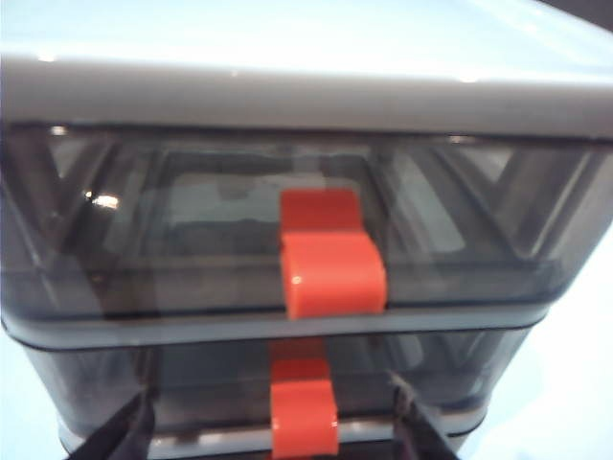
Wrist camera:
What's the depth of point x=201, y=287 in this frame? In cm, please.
10.1 cm.
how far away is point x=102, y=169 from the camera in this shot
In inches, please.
3.3 in.
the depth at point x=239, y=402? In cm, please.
12.9 cm.
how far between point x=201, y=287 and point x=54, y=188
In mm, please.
36 mm.
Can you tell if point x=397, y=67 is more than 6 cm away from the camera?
Yes.
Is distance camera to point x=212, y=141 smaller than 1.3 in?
No.
